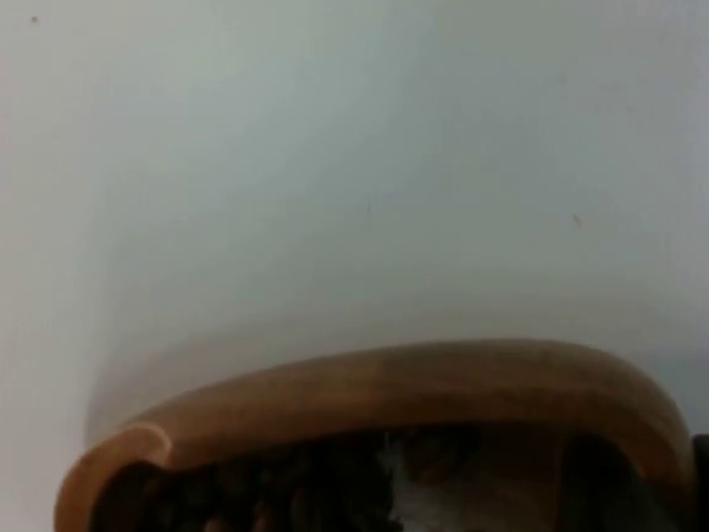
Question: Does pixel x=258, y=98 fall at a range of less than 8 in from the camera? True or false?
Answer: true

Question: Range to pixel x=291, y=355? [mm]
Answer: It's about 128 mm away.

